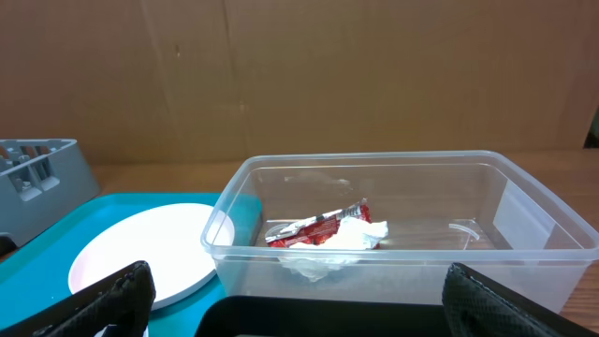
| the round plate at <154, 238> left/right of gripper | left |
| the round plate at <154, 238> axial distance ahead of gripper (millimeters) | 261 |
